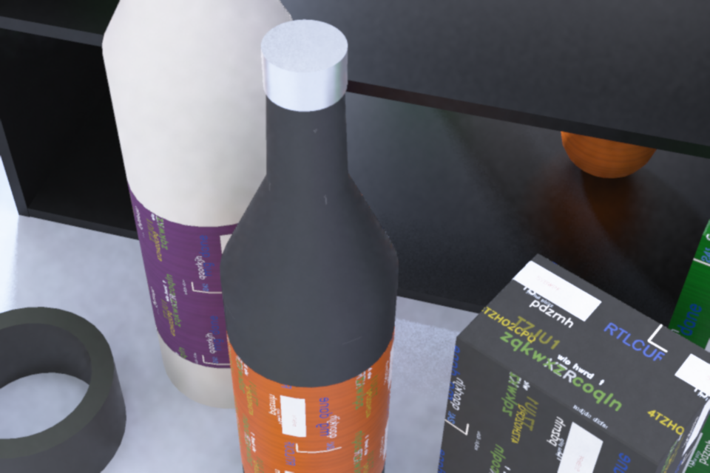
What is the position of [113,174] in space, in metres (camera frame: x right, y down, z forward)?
(-0.168, -0.044, 0.746)

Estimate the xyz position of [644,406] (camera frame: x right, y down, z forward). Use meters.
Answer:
(0.118, 0.069, 0.434)

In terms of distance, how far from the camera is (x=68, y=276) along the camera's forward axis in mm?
692

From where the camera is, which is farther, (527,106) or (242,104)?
(527,106)

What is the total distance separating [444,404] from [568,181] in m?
0.206

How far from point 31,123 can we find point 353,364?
0.353 metres

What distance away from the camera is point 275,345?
43.7 centimetres

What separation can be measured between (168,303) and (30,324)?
3.69 inches

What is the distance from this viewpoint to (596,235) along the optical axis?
71.3 cm

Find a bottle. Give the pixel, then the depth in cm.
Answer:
(309, 278), 41.9 cm

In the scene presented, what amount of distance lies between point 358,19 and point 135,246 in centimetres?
22.3

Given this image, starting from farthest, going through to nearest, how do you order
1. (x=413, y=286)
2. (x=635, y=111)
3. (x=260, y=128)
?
(x=413, y=286)
(x=635, y=111)
(x=260, y=128)

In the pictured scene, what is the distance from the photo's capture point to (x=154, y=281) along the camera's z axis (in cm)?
56.6

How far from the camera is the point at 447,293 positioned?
26.63 inches

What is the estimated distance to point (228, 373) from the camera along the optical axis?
23.60 inches

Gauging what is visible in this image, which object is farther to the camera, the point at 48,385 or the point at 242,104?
the point at 48,385

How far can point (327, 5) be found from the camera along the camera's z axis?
2.011 feet

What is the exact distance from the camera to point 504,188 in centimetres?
74.2
